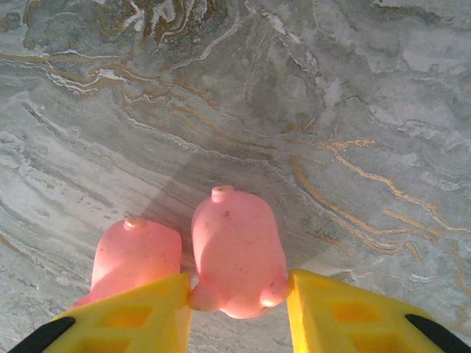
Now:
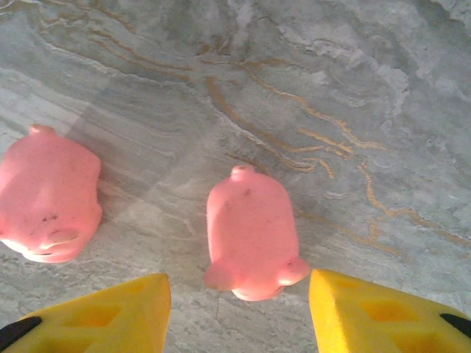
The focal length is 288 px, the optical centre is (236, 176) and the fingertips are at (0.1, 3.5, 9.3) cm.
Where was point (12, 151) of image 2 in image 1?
[107, 243]
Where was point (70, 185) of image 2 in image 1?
[159, 270]
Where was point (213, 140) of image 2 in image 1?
[294, 218]
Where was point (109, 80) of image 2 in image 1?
[190, 156]
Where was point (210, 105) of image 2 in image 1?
[293, 184]
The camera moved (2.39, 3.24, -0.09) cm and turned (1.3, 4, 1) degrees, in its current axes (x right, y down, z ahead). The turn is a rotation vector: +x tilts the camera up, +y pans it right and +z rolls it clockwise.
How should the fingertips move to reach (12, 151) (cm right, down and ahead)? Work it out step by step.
In image 1: (107, 243)
Lens distortion: small
Corrected for the turn = (107, 243) rotated by (-1.3, -4, -1) degrees = (83, 255)
Parallax in y = 255 − 151 = 104 px
Pixels from centre = 255 − 176 = 79 px
Depth = (focal length × move down − pixels from centre × move ahead) ÷ parallax = (288 × 3.24 − 79 × (-0.09)) ÷ 104 = (933.12 − (-7.11)) ÷ 104 = 940.23 ÷ 104 = 9.0 cm
Right of the camera = (x − centre x) × depth ÷ focal length = (12 − 236) × 9.0 ÷ 288 = -7.0 cm
Down from the camera = (y − centre y) × depth ÷ focal length = (151 − 176) × 9.0 ÷ 288 = -0.8 cm
From the fingertips = (right, down, depth) − fingertips = (-7.0, -0.8, 9.0) − (0.1, 3.5, 9.3) = (-7.1, -4.3, -0.3) cm
Between the fingers? no
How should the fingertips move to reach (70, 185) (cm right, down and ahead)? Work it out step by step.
In image 1: (159, 270)
Lens distortion: small
Corrected for the turn = (159, 270) rotated by (-1.3, -4, -1) degrees = (138, 281)
Parallax in y = 281 − 185 = 96 px
Pixels from centre = 281 − 176 = 105 px
Depth = (focal length × move down − pixels from centre × move ahead) ÷ parallax = (288 × 3.24 − 105 × (-0.09)) ÷ 96 = (933.12 − (-9.45)) ÷ 96 = 942.57 ÷ 96 = 9.8 cm
Right of the camera = (x − centre x) × depth ÷ focal length = (70 − 236) × 9.8 ÷ 288 = -5.6 cm
Down from the camera = (y − centre y) × depth ÷ focal length = (185 − 176) × 9.8 ÷ 288 = 0.3 cm
From the fingertips = (right, down, depth) − fingertips = (-5.6, 0.3, 9.8) − (0.1, 3.5, 9.3) = (-5.7, -3.2, 0.5) cm
Between the fingers? no
